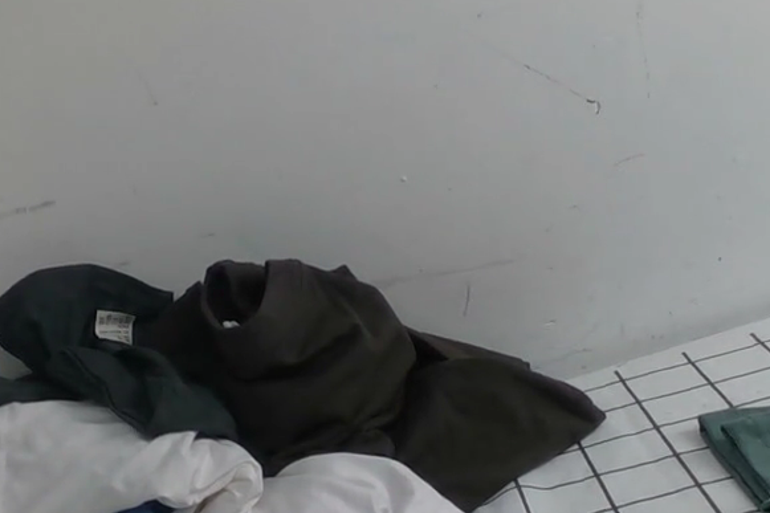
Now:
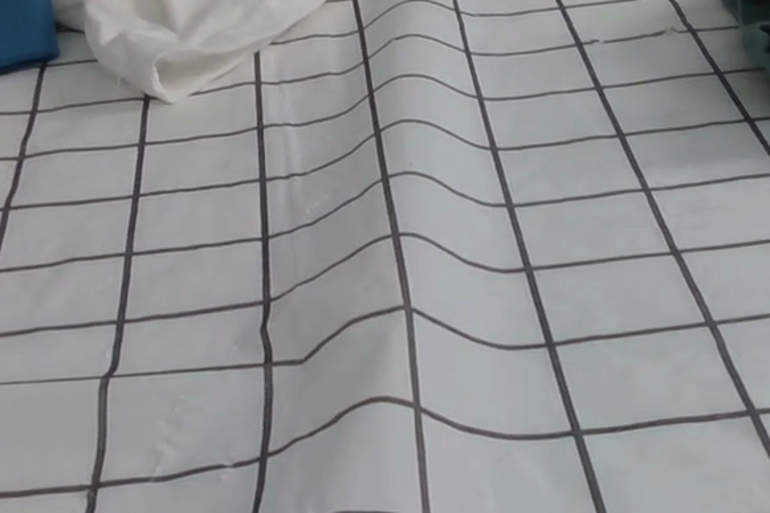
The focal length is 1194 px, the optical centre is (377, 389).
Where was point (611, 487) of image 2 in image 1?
out of view
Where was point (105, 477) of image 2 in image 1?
out of view
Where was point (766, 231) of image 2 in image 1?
out of view
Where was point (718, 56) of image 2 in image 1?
out of view
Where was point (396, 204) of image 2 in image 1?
out of view
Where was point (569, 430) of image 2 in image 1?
out of view
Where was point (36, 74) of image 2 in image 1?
out of view
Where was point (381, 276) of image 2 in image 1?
out of view
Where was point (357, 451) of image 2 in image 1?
out of view
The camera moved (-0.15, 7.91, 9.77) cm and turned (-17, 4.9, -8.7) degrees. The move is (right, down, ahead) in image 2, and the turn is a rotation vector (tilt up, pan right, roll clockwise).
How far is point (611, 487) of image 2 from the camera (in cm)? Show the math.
Match in image 1: out of view, so can't triangulate
Depth ≈ 31.2 cm
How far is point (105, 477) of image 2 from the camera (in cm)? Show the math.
Match in image 1: out of view, so can't triangulate
Depth ≈ 33.0 cm
